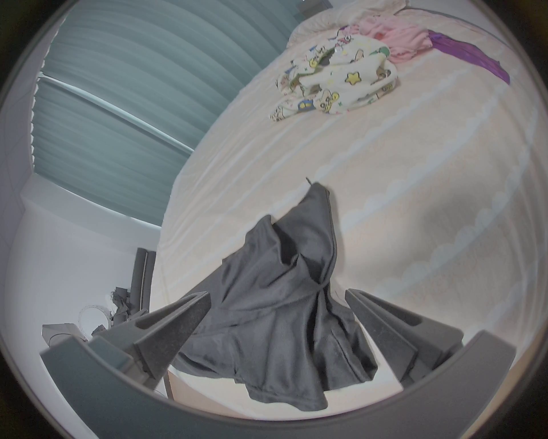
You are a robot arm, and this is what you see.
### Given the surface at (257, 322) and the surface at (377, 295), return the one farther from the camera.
surface at (257, 322)

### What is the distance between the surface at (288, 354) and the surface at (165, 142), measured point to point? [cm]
184.3

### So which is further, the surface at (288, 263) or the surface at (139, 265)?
surface at (139, 265)

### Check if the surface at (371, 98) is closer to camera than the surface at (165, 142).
yes

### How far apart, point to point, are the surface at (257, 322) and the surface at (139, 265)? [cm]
247.6

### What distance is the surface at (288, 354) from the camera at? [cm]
11.6

